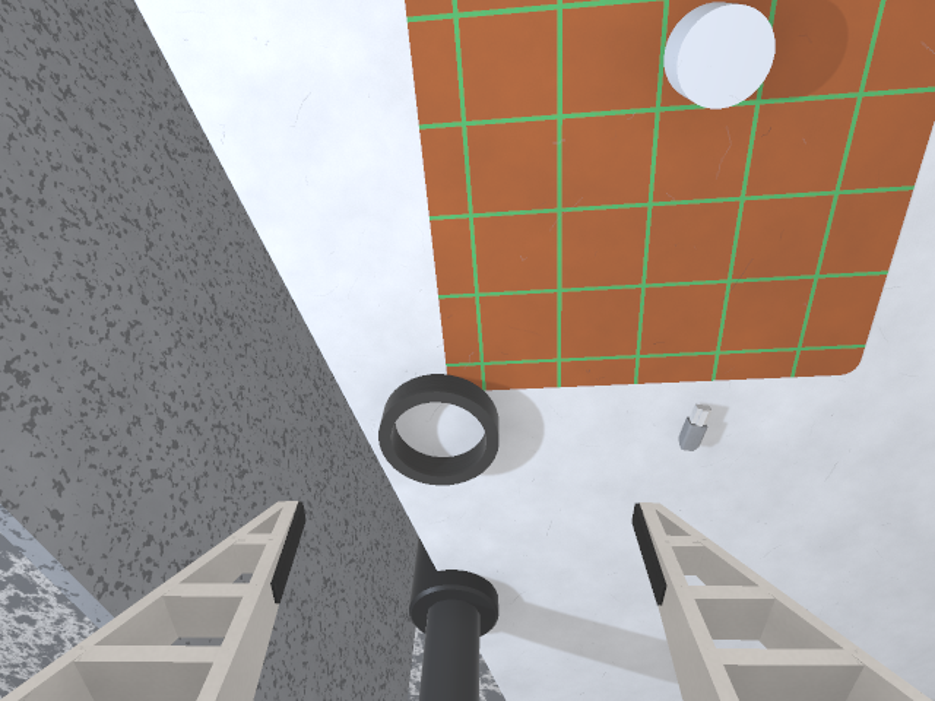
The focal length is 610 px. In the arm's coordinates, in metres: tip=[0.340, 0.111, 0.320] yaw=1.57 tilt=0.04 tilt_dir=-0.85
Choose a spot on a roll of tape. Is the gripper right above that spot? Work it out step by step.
Roll of tape: at (433, 465)
Spot straight below the gripper: (484, 155)
Error right in the image ≈ -0.040 m
Error up in the image ≈ -0.254 m
Image right, in the arm's axes = (cos(yaw), sin(yaw)) = (cos(1.57), sin(1.57)) = (0.001, 1.000)
Image up, in the arm's axes = (-sin(yaw), cos(yaw)) = (-1.000, 0.001)
Move = error right × image right + error up × image up = -0.040 × (0.001, 1.000) + (-0.254) × (-1.000, 0.001) = (0.254, -0.040) m
Target = tip + move = (0.340, 0.111) + (0.254, -0.040) = (0.594, 0.071) m
Length of the move = √(0.254² + (-0.040)²) = 0.257 m
Lined up (within 0.02 m)? 0.257 ≥ 0.02, so no
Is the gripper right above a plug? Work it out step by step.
Plug: at (694, 428)
Spot straight below the gripper: (484, 155)
Error right in the image ≈ 0.169 m
Error up in the image ≈ -0.209 m
Image right, in the arm's axes = (cos(yaw), sin(yaw)) = (cos(1.57), sin(1.57)) = (0.001, 1.000)
Image up, in the arm's axes = (-sin(yaw), cos(yaw)) = (-1.000, 0.001)
Move = error right × image right + error up × image up = 0.169 × (0.001, 1.000) + (-0.209) × (-1.000, 0.001) = (0.209, 0.169) m
Target = tip + move = (0.340, 0.111) + (0.209, 0.169) = (0.549, 0.280) m
Length of the move = √(0.209² + 0.169²) = 0.269 m
Lined up (within 0.02 m)? 0.269 ≥ 0.02, so no
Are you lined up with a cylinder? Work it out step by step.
Cylinder: at (719, 54)
Spot straight below the gripper: (484, 155)
Error right in the image ≈ 0.126 m
Error up in the image ≈ 0.061 m
Image right, in the arm's axes = (cos(yaw), sin(yaw)) = (cos(1.57), sin(1.57)) = (0.001, 1.000)
Image up, in the arm's axes = (-sin(yaw), cos(yaw)) = (-1.000, 0.001)
Move = error right × image right + error up × image up = 0.126 × (0.001, 1.000) + 0.061 × (-1.000, 0.001) = (-0.061, 0.126) m
Target = tip + move = (0.340, 0.111) + (-0.061, 0.126) = (0.279, 0.237) m
Length of the move = √((-0.061)² + 0.126²) = 0.140 m
Lined up (within 0.02 m)? 0.140 ≥ 0.02, so no
